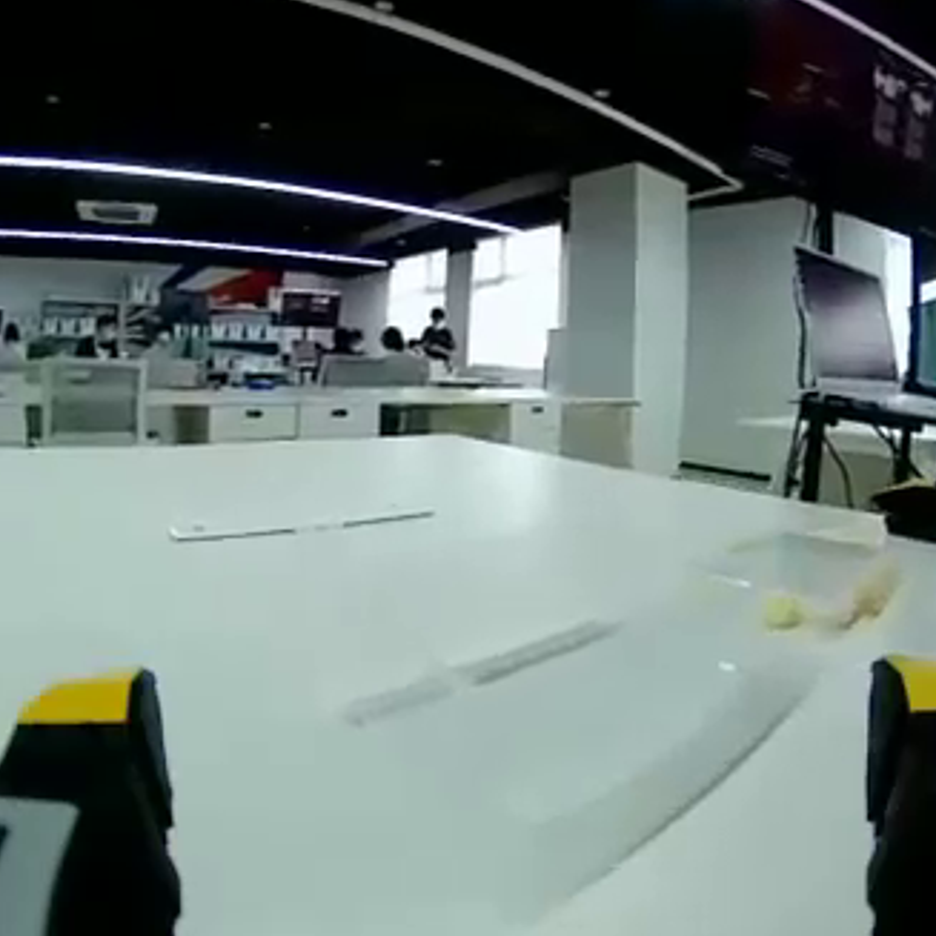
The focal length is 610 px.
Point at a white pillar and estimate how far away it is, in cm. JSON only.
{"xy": [628, 213], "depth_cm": 455.7}
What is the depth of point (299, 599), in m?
0.408
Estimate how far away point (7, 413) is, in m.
1.706
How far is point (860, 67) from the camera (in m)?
0.803
